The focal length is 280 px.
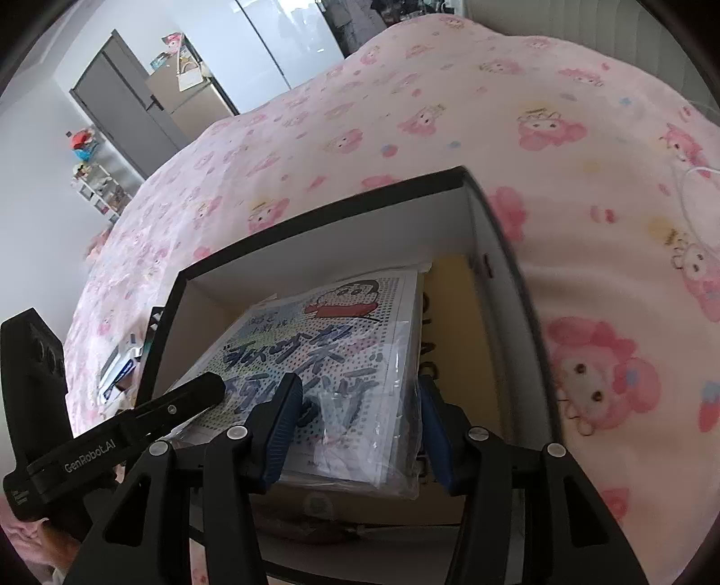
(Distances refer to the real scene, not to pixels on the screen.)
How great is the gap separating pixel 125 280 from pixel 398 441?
0.779 metres

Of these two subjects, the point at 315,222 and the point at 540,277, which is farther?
the point at 315,222

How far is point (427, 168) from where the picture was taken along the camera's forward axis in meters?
0.290

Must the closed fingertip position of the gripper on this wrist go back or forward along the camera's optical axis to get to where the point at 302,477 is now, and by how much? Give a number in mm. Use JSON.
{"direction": "back", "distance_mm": 29}

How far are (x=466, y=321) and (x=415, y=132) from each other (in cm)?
29.5

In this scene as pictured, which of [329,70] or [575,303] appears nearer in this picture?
[575,303]

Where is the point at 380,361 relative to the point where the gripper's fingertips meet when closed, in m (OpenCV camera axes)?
(0.011, -0.011, 0.003)

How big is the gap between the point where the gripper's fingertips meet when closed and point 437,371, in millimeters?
78

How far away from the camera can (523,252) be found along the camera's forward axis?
178 mm

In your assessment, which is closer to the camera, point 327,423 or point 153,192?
point 327,423

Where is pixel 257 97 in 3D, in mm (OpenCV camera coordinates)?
(-624, -1343, 1319)

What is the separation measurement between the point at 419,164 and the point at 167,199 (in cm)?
80.4

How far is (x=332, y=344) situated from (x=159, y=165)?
119.80 inches

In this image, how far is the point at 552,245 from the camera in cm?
16.5

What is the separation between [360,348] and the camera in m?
0.145

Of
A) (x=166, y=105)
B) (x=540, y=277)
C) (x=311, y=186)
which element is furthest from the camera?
(x=166, y=105)

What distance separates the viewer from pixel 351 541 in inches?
5.76

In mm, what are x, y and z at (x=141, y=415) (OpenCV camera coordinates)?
(-100, 50, 95)

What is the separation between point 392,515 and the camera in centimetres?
14.3

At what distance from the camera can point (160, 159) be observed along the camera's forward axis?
195.0 centimetres

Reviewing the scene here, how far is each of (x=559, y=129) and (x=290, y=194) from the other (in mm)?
387

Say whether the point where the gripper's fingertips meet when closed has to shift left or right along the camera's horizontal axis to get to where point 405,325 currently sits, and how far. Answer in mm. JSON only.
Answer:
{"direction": "right", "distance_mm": 25}

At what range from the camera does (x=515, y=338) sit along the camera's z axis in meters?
0.131

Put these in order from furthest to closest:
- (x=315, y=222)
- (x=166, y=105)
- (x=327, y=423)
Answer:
(x=166, y=105) > (x=315, y=222) > (x=327, y=423)

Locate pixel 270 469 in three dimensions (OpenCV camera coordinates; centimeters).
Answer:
(-2.6, 5.0, 7.3)

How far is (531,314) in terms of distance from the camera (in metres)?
0.102

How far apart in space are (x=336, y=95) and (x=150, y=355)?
764mm
